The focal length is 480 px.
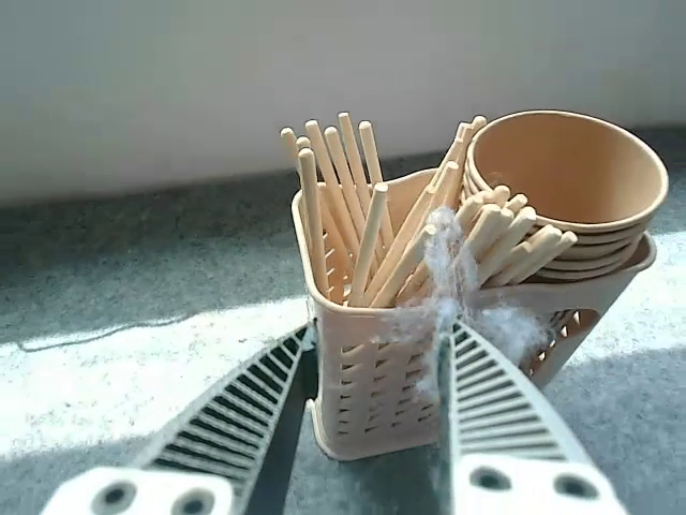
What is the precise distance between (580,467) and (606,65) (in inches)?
19.73

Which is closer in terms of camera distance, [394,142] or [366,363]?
[366,363]

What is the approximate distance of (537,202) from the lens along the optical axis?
241 millimetres

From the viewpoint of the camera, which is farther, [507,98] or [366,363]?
[507,98]

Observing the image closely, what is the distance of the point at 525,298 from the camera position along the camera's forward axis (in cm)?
19.3

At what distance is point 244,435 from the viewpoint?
9.1 centimetres

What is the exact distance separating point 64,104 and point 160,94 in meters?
0.075

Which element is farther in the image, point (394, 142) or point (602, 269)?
point (394, 142)

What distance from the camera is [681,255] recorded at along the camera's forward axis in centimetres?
41.4

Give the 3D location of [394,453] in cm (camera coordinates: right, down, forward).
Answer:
(3.3, 12.1, 30.1)

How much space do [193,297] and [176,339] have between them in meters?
0.039

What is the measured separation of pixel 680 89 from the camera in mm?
512

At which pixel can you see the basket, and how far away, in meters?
(375, 397), 0.242 meters

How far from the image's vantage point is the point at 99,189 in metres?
0.454

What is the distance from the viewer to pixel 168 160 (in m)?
0.448

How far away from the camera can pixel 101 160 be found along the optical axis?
1.425ft

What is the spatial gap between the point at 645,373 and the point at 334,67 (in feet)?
1.101

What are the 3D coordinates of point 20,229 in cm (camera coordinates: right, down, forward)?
(-28.7, -2.6, 43.4)
